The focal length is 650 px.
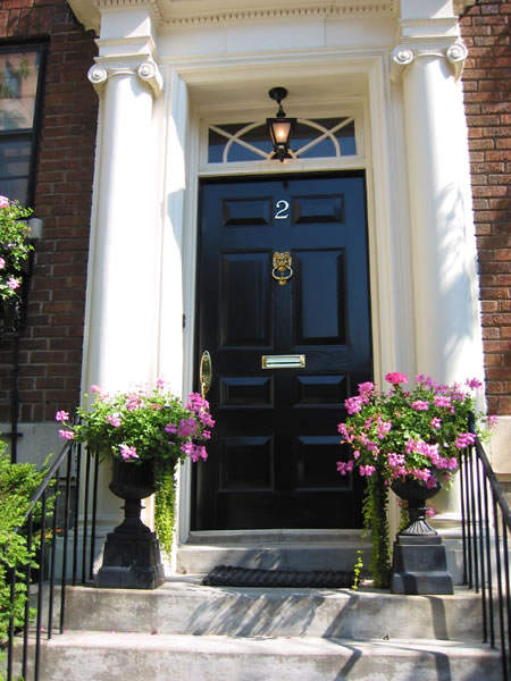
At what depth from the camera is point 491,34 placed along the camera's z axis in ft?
14.9

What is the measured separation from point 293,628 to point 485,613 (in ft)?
2.85

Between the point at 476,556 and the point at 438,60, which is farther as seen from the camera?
the point at 438,60

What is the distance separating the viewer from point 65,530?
3.30 m

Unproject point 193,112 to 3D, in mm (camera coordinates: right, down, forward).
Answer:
(-457, -1683, 4836)

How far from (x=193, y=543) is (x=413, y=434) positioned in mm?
1641

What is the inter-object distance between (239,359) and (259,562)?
1.33 meters

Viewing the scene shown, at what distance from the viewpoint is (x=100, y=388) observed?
371cm

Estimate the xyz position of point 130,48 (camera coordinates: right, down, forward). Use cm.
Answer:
(-83, -194, 434)

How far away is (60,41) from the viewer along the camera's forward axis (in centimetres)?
493

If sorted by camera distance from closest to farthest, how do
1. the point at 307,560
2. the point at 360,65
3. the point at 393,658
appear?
the point at 393,658
the point at 307,560
the point at 360,65

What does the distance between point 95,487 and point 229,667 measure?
4.05 ft

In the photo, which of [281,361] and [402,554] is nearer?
[402,554]

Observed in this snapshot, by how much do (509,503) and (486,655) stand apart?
1.30m

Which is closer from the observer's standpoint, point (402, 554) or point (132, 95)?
point (402, 554)

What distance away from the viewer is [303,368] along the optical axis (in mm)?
4355

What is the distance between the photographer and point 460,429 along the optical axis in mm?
3324

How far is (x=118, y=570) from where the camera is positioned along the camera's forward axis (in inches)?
130

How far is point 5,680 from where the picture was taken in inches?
109

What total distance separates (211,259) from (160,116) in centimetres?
103

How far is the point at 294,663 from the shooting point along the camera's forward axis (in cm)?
275

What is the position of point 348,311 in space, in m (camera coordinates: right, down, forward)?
(0.63, -0.20, 4.45)

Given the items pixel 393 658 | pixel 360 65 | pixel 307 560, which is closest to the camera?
pixel 393 658
